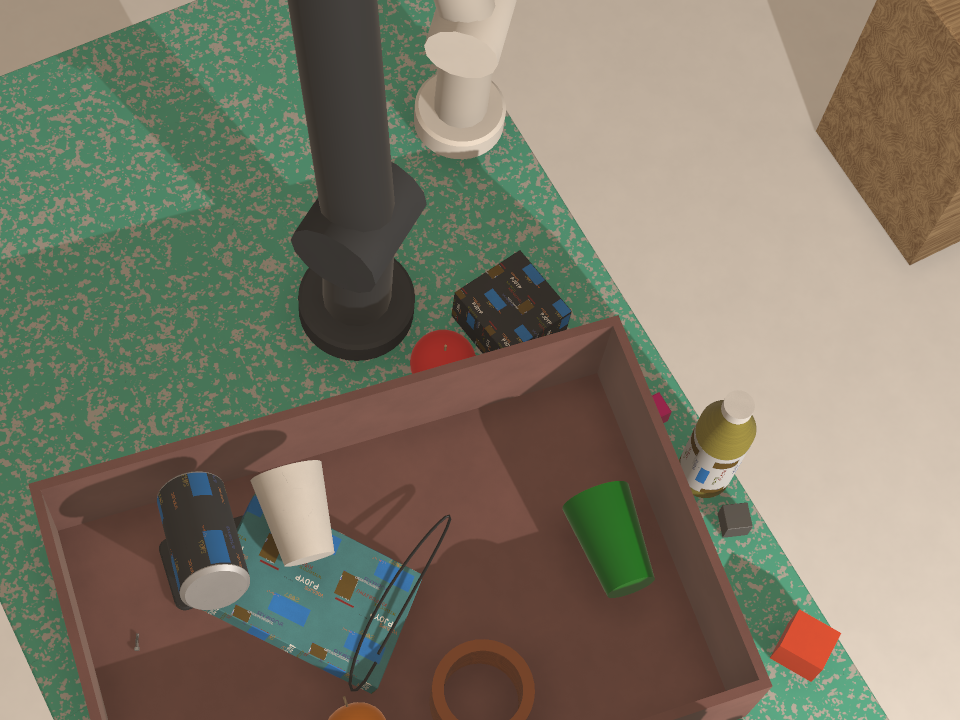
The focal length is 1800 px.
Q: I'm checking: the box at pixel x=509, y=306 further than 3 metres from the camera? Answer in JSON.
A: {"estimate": false}
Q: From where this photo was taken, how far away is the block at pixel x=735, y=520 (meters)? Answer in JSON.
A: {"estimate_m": 1.83}
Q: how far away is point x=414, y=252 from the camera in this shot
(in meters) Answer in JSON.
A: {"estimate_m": 1.96}
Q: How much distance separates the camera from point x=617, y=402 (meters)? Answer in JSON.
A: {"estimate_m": 1.87}
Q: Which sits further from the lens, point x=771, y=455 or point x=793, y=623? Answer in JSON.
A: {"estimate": "point x=771, y=455"}
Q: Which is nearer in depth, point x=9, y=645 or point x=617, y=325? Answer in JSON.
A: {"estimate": "point x=617, y=325"}
